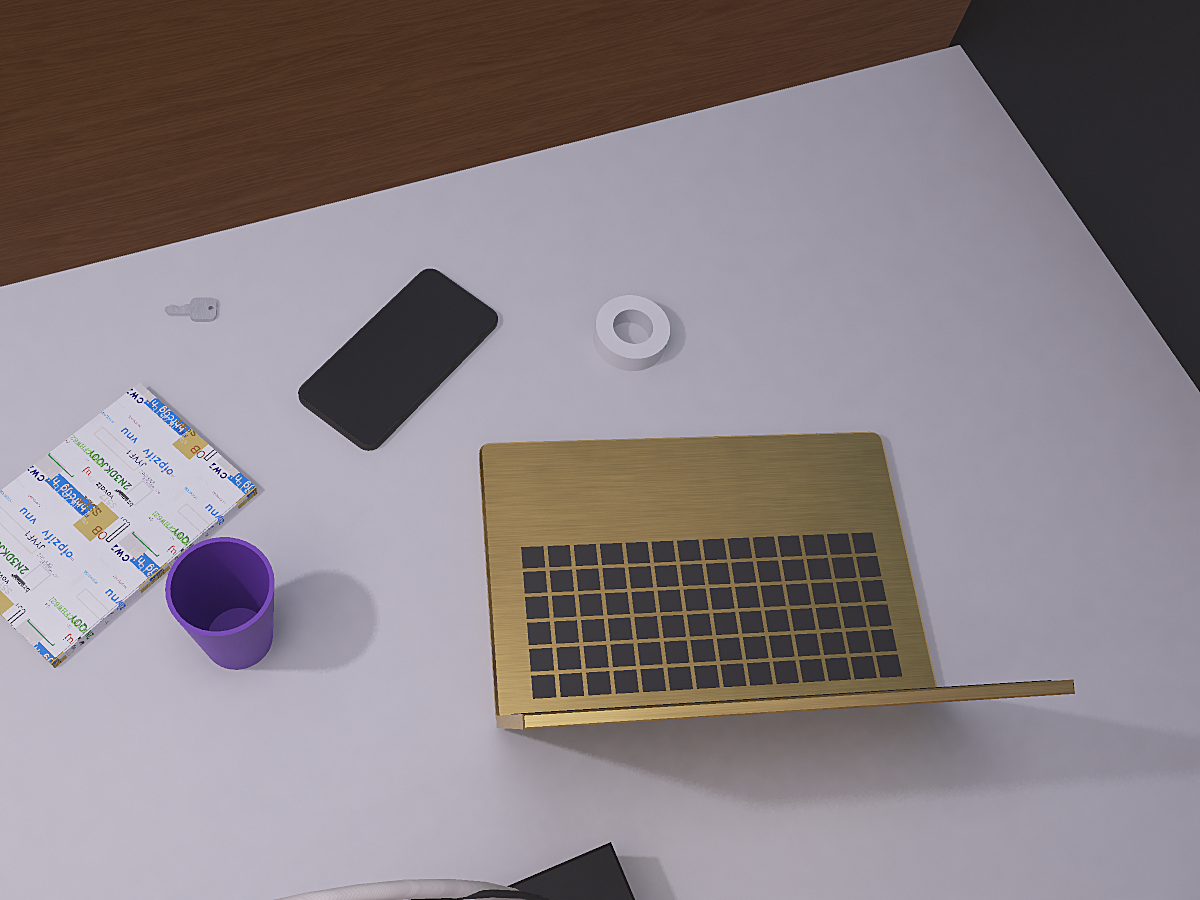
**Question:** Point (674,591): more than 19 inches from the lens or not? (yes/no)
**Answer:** yes

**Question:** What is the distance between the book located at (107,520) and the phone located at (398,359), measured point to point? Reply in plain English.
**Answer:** That's roughly 9.4 inches.

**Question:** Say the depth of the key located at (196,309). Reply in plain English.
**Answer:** The depth is 39.3 inches.

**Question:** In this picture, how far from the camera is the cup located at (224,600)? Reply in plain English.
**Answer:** Estimated at 34.6 inches.

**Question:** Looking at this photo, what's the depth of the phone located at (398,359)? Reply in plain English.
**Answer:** About 39.2 inches.

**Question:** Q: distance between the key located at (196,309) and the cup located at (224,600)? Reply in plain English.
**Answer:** It comes to 9.7 inches.

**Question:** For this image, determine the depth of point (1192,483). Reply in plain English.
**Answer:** It's about 41.1 inches away.

